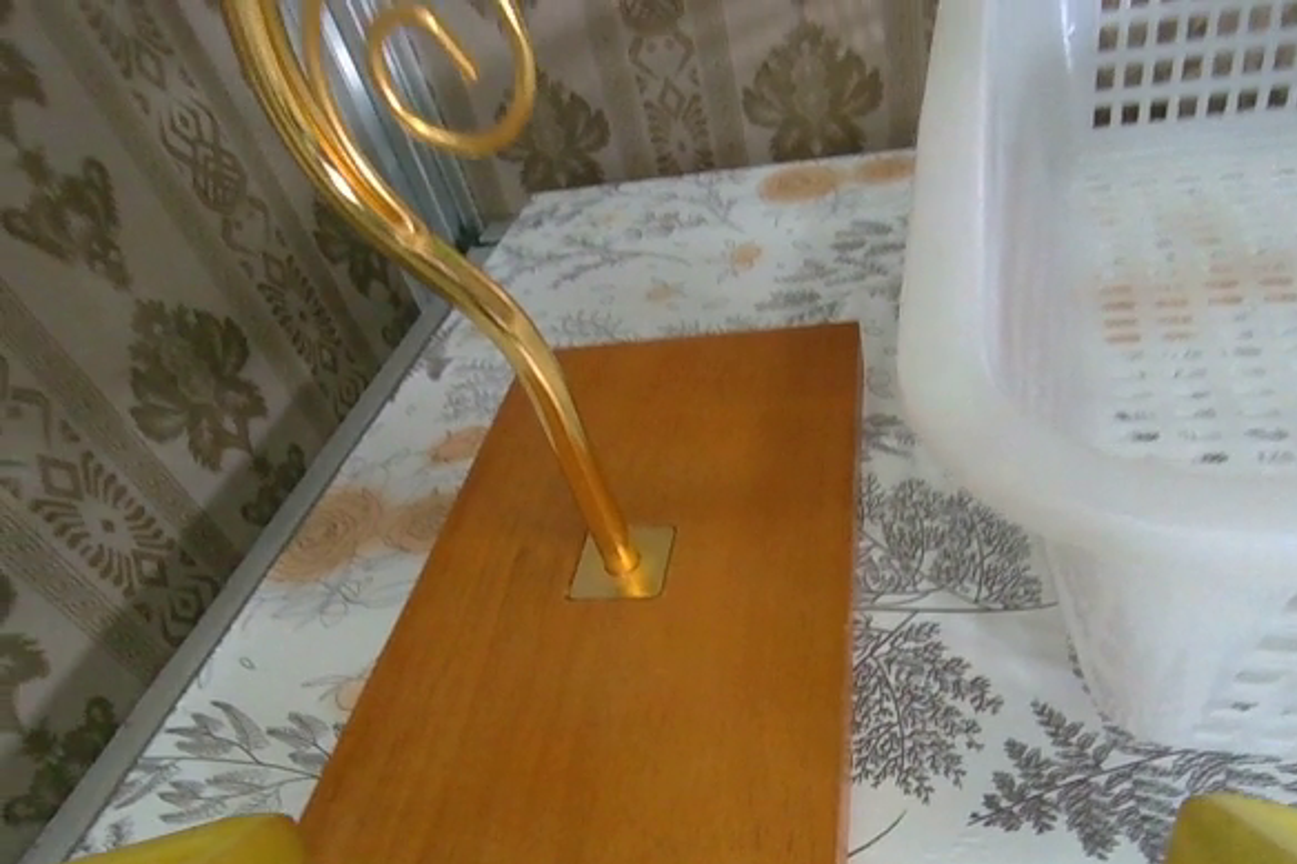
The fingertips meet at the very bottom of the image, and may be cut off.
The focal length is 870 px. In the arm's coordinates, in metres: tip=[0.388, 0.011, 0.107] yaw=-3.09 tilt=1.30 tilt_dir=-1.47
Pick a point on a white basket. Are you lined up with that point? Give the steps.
White basket: pixel (1162, 312)
Going straight down, the gripper lands: below the image
Error right in the image ≈ 0.132 m
Error up in the image ≈ 0.205 m
Image right, in the arm's axes = (cos(yaw), sin(yaw)) = (cos(-3.09), sin(-3.09)) = (-0.999, -0.052)
Image up, in the arm's axes = (-sin(yaw), cos(yaw)) = (0.052, -0.999)
Move = error right × image right + error up × image up = 0.132 × (-0.999, -0.052) + 0.205 × (0.052, -0.999) = (-0.121, -0.212) m
New position = tip + move = (0.388, 0.011) + (-0.121, -0.212) = (0.267, -0.201) m
Distance to move = √((-0.121)² + (-0.212)²) = 0.244 m
Lined up (within 0.02 m)? 0.244 ≥ 0.02, so no
